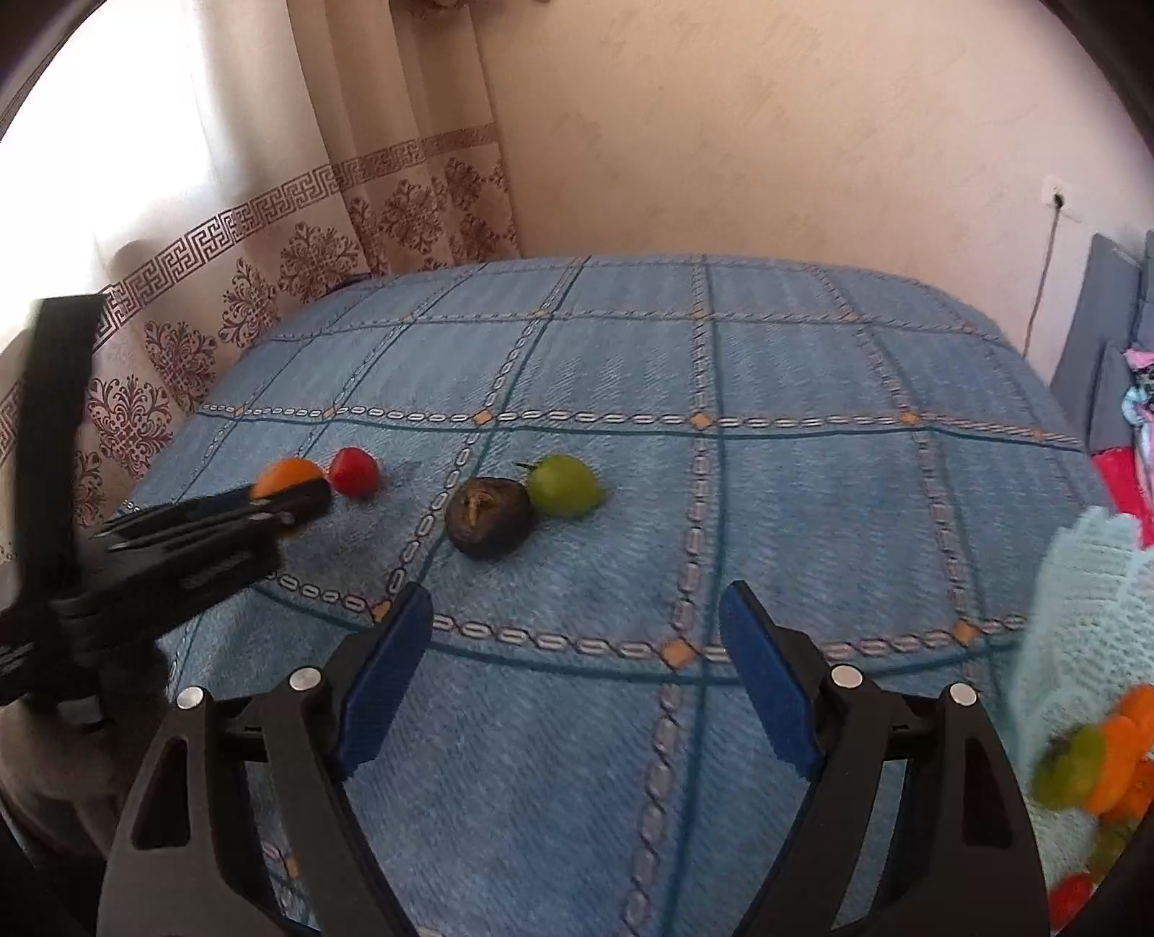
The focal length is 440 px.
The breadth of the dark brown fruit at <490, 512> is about 1.5 inches.
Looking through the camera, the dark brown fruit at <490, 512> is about 7.2 inches away.
